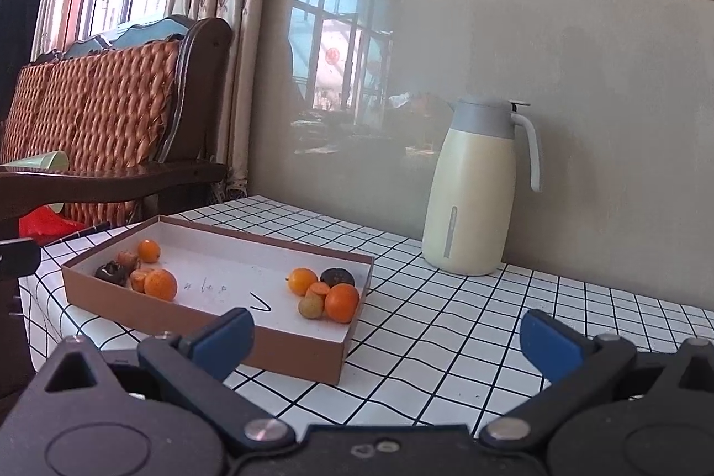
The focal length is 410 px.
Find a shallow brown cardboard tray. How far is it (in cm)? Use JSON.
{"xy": [222, 269], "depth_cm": 51.9}
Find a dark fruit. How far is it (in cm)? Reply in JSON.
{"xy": [111, 272], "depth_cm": 40.5}
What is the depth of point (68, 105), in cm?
101.6
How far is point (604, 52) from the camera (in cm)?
59.6
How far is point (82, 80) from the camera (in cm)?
99.4
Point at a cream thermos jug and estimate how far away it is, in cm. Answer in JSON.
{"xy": [474, 182], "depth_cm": 59.6}
